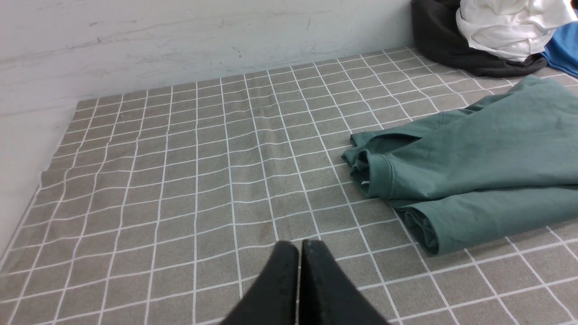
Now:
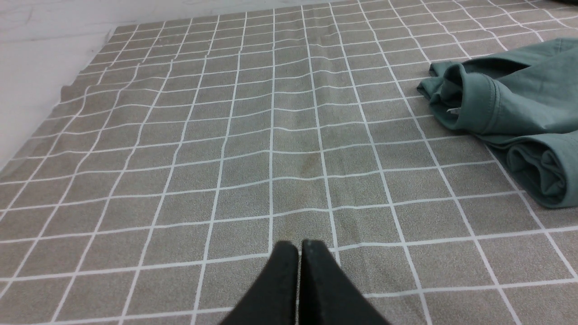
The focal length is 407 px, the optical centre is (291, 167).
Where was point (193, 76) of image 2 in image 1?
[158, 153]
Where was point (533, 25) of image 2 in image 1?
[429, 90]
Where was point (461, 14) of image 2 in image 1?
[374, 80]
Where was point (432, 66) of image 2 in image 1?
[352, 136]
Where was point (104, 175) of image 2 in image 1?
[99, 258]
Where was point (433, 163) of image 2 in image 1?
[355, 224]
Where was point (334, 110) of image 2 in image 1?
[280, 181]
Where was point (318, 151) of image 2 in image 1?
[270, 220]
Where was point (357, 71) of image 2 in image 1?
[295, 142]
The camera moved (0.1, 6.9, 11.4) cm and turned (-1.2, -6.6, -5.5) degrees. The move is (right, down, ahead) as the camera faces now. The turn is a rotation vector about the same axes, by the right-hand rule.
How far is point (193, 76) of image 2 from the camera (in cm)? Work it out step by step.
In image 1: (158, 153)
Lens distortion: small
With the camera's turn undone = (158, 153) rotated by (1.2, 6.6, 5.5) degrees = (210, 135)
Disparity in y = 135 − 76 = 59 px
Pixels from centre = 135 − 167 = -32 px
Depth = (focal length × move down − pixels from centre × move ahead) ÷ disparity = (407 × 6.9 − (-32) × 11.4) ÷ 59 = (2808.3 − (-364.8)) ÷ 59 = 3173.1 ÷ 59 = 53.8 cm
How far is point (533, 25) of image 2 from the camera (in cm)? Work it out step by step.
In image 1: (429, 90)
Lens distortion: small
With the camera's turn undone = (429, 90) rotated by (1.2, 6.6, 5.5) degrees = (492, 94)
Disparity in y = 94 − 25 = 69 px
Pixels from centre = 94 − 167 = -73 px
Depth = (focal length × move down − pixels from centre × move ahead) ÷ disparity = (407 × 6.9 − (-73) × 11.4) ÷ 69 = (2808.3 − (-832.2)) ÷ 69 = 3640.5 ÷ 69 = 52.8 cm
